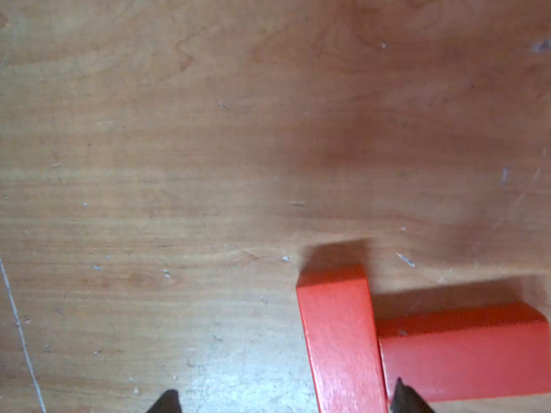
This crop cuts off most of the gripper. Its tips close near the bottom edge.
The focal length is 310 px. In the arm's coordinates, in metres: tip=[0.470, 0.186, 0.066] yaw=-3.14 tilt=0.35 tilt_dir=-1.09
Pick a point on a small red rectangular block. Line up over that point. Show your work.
Small red rectangular block: at (332, 294)
Spot straight below the gripper: (305, 346)
Error right in the picture ≈ 0.011 m
Error up in the picture ≈ 0.021 m
Picture right, in the arm's axes = (cos(yaw), sin(yaw)) = (cos(-3.14), sin(-3.14)) = (-1.000, -0.002)
Picture up, in the arm's axes = (-sin(yaw), cos(yaw)) = (0.002, -1.000)
Move = error right × picture right + error up × picture up = 0.011 × (-1.000, -0.002) + 0.021 × (0.002, -1.000) = (-0.011, -0.021) m
Target = tip + move = (0.470, 0.186) + (-0.011, -0.021) = (0.459, 0.165) m
Length of the move = √((-0.011)² + (-0.021)²) = 0.024 m
Lined up to begin with (within 0.02 m)? 0.024 ≥ 0.02, so no
